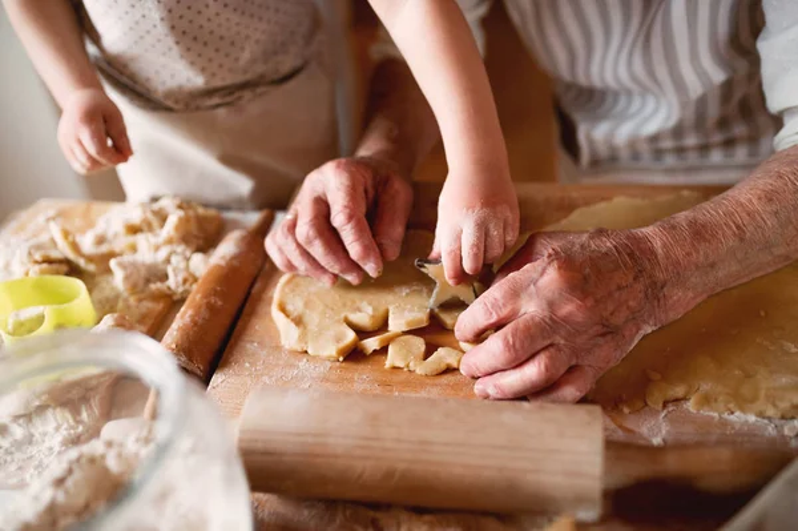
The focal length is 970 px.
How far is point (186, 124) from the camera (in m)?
0.950
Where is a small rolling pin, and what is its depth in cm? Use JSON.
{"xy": [214, 304], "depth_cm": 78.2}
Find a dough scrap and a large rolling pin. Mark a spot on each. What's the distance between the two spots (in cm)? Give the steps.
Dough scrap: pixel (145, 246), depth ≈ 85.8 cm
Large rolling pin: pixel (424, 451), depth ≈ 61.3 cm
Gap across the image ≈ 27.6 cm
Depth gap = 85.8 - 61.3 = 24.5 cm
Total distance = sqrt(gap across the image^2 + depth gap^2) = sqrt(27.6^2 + 24.5^2) = 36.9 cm
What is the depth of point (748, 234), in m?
0.739
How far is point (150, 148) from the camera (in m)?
0.974
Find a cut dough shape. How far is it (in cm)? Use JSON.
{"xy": [353, 305], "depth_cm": 78.3}
